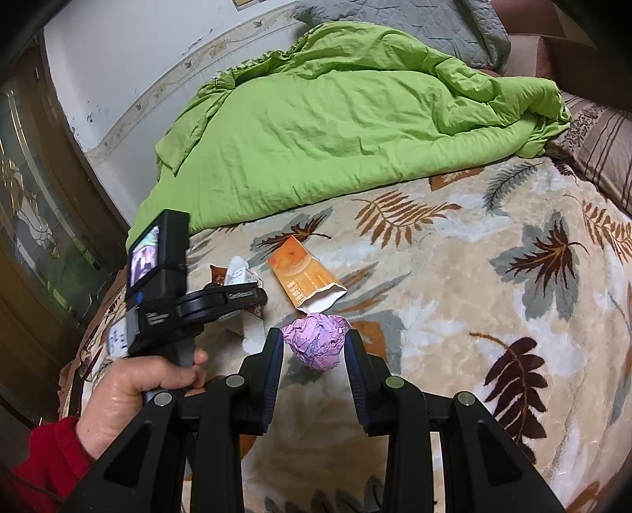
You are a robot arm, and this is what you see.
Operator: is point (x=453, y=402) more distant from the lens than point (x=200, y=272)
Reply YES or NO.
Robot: NO
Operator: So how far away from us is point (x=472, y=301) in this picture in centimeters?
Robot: Close to 18.5 cm.
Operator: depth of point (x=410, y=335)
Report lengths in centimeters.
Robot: Point (x=410, y=335) sits about 19.0 cm away.
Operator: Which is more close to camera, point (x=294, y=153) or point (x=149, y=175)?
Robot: Point (x=294, y=153).
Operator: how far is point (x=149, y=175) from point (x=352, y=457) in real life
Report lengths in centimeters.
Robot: Roughly 122.0 cm.
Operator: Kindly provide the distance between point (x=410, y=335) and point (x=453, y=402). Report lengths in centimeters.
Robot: Approximately 13.3 cm.
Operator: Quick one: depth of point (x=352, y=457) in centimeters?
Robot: 13.2 cm or so.
